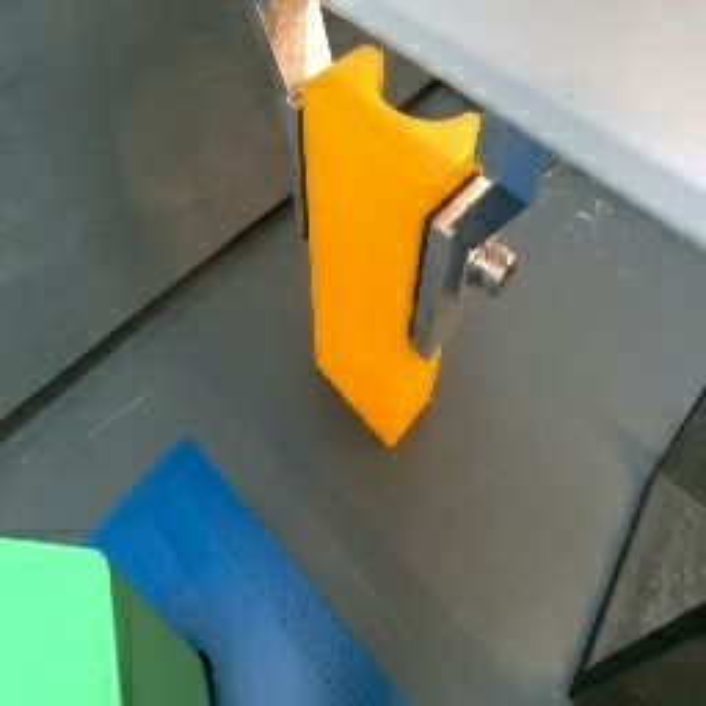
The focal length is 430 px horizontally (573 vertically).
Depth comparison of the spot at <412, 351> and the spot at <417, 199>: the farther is the spot at <412, 351>.
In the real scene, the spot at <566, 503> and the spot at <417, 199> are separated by 12.0 centimeters, point to point.
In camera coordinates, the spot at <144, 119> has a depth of 20.8 centimeters.
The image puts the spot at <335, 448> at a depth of 18.3 centimeters.
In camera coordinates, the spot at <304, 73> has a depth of 12.5 centimeters.
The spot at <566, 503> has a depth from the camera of 17.0 centimeters.
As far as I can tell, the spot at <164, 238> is 21.4 centimeters from the camera.
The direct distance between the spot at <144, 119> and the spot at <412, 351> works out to 16.0 centimeters.
